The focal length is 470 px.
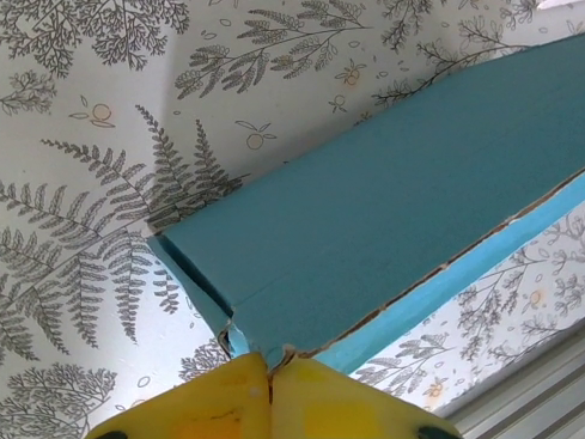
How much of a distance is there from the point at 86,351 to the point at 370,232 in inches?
6.14

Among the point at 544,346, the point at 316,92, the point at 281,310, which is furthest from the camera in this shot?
the point at 544,346

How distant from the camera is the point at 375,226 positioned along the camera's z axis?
0.436ft

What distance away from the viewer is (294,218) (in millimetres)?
158

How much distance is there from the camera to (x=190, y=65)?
0.214m

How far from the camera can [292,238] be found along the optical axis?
144mm

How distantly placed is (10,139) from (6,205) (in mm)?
28

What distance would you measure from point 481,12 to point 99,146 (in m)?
0.229

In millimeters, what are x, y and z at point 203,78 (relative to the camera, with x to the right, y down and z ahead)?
(-42, -67, 218)

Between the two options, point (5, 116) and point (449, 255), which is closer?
point (449, 255)

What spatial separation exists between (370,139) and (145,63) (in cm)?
10.7

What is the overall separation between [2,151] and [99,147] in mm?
39

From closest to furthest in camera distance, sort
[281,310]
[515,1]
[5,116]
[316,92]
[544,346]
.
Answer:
[281,310] < [5,116] < [316,92] < [515,1] < [544,346]

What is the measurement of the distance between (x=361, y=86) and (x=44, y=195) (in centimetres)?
16.7

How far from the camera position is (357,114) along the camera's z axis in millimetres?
253

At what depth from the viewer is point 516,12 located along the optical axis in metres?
0.287

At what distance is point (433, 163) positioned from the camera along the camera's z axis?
0.157 meters

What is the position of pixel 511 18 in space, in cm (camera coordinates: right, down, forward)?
(13.3, -12.2, 28.6)

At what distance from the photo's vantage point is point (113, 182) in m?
0.208

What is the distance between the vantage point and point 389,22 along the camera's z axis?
25.3 centimetres

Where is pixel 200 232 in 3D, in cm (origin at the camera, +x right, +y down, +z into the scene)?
(-3.6, 0.5, 18.0)

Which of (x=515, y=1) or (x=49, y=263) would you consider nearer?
(x=49, y=263)

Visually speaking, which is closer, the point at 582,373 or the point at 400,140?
the point at 400,140
